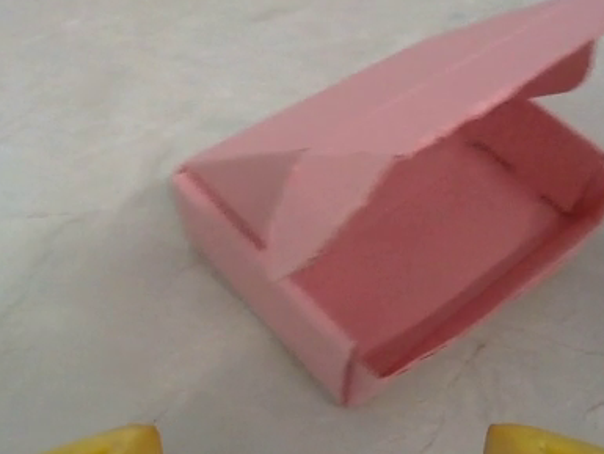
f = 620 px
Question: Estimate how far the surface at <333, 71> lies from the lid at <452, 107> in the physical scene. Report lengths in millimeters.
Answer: 221

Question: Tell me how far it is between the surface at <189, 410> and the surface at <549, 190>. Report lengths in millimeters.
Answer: 188

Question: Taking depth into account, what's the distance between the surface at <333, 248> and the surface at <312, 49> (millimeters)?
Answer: 148

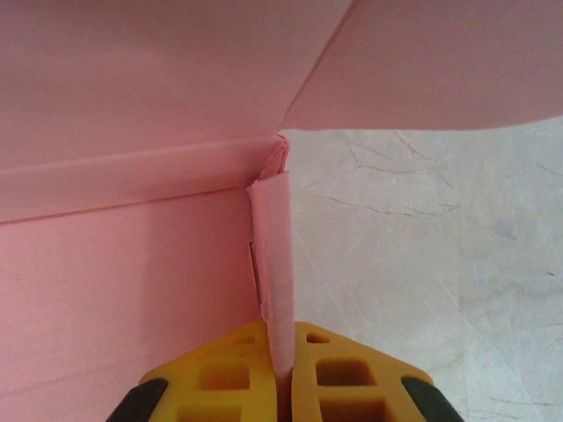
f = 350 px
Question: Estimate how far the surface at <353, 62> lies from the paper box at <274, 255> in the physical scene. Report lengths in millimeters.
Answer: 70

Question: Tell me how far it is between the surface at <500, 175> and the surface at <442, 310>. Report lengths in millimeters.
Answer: 58

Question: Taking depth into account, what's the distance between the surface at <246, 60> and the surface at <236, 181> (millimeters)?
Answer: 34

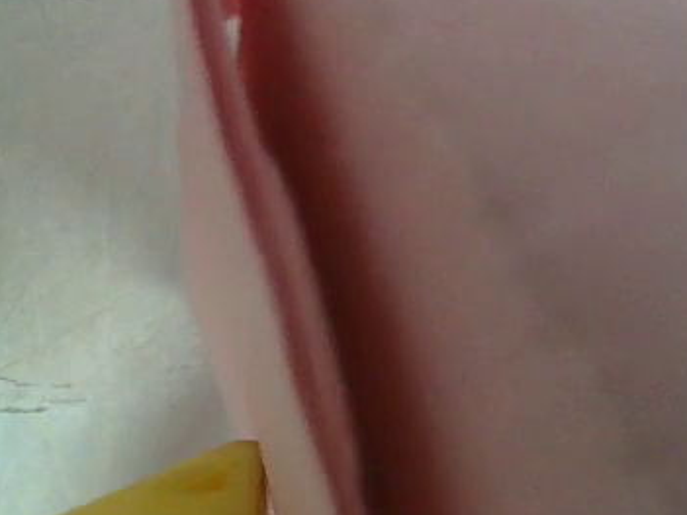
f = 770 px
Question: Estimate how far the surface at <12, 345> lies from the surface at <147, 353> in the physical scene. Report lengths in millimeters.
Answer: 30

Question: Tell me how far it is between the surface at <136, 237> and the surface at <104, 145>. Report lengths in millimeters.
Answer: 18

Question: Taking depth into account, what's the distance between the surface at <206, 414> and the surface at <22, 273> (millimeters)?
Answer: 58

